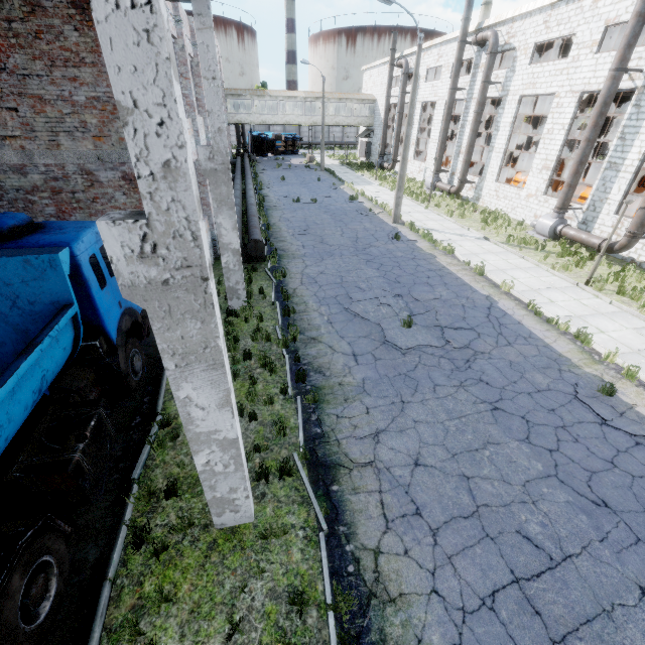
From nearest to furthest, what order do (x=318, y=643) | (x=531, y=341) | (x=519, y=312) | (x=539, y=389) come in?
(x=318, y=643)
(x=539, y=389)
(x=531, y=341)
(x=519, y=312)

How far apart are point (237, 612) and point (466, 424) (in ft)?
17.4

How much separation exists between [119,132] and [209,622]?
34.4ft

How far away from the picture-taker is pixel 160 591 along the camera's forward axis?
4156mm

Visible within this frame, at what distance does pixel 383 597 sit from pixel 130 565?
3.67 meters

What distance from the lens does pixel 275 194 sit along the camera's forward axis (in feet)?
87.9

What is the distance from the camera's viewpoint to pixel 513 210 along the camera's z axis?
21.8 meters

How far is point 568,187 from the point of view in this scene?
655 inches

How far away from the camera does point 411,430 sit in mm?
6855

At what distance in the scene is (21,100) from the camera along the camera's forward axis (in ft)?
25.2

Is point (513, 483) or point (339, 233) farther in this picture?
point (339, 233)

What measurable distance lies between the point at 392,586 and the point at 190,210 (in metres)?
5.46

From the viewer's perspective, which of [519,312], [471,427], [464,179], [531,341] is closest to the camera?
[471,427]

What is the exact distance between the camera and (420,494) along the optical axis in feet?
18.7

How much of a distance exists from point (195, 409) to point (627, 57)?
70.6 feet

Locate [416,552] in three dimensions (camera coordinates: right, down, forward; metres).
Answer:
(1.44, 3.53, 4.94)

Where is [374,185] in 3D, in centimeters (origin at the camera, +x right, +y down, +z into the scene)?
(496, -1306, 3084)

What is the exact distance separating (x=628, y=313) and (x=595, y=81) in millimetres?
13006

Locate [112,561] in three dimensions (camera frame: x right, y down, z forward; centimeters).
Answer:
(-302, 344, 463)

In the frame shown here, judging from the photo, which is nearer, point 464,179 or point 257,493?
point 257,493

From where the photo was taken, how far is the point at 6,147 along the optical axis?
8070 mm

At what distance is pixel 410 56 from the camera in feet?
107

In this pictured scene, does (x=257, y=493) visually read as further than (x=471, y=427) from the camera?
No
